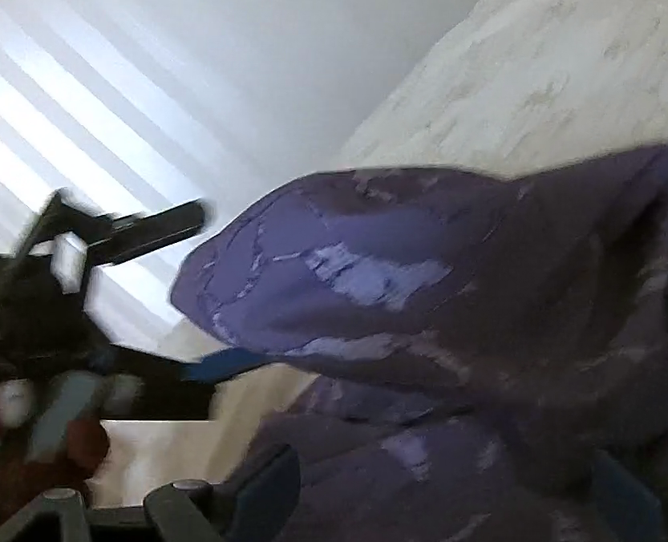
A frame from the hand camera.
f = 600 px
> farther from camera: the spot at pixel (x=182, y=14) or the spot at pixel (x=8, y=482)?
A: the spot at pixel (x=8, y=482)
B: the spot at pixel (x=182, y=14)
B
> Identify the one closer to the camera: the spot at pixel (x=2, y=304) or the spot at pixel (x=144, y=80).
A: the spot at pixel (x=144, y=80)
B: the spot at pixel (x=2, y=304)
B
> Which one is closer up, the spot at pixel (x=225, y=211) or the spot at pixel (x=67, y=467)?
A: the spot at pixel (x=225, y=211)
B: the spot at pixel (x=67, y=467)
B
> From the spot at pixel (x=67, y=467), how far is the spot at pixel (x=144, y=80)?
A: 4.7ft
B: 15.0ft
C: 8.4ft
A
